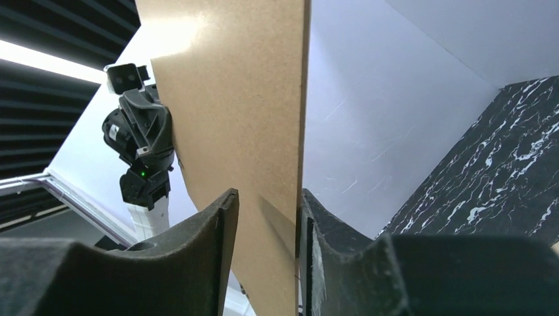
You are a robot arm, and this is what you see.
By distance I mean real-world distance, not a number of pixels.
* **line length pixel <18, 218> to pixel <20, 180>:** 2.755 m
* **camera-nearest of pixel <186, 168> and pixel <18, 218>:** Pixel <186, 168>
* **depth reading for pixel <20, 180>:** 0.810 m
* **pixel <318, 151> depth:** 0.861 m
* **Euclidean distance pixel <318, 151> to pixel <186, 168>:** 0.548 m
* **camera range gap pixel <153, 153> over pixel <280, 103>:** 0.283 m
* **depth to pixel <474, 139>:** 0.710 m
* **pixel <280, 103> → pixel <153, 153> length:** 0.333 m
